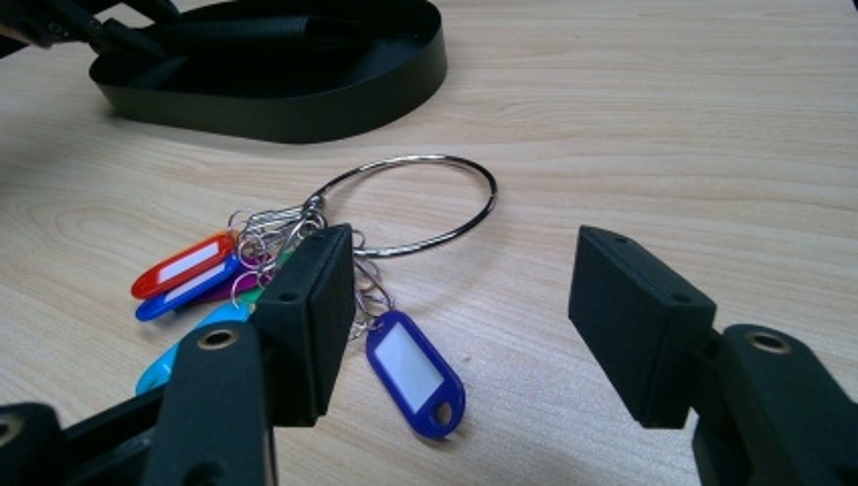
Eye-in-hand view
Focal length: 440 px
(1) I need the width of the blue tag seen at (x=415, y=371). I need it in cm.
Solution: 2.1 cm
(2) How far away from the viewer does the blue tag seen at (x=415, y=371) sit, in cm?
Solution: 14.0 cm
